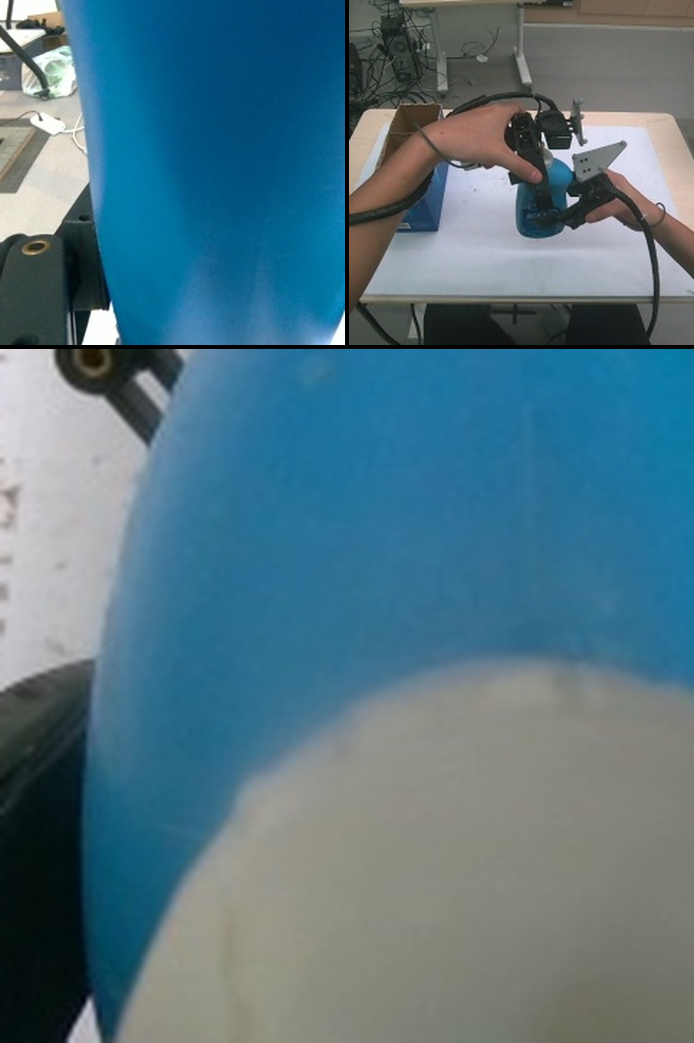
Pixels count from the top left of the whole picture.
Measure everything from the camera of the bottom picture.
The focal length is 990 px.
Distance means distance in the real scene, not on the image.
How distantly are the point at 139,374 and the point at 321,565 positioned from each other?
0.289 feet

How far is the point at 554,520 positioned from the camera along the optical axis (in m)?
0.066

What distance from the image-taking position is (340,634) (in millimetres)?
64

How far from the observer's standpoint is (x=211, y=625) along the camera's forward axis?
0.068 meters

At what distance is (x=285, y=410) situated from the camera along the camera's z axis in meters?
0.072

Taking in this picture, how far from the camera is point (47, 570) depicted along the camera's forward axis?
0.342 meters

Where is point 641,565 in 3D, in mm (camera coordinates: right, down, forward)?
(20, -9, 65)

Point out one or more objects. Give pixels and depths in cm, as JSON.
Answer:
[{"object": "white cap", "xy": [554, 949], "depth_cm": 5.6}]

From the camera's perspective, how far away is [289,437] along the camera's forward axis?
7.1cm

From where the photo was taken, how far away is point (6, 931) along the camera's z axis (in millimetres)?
76

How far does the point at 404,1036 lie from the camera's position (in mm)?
55

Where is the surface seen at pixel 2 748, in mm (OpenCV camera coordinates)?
(-27, 4, 83)

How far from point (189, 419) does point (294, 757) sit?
0.032 meters

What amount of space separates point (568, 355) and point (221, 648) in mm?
34

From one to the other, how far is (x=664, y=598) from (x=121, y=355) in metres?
0.096
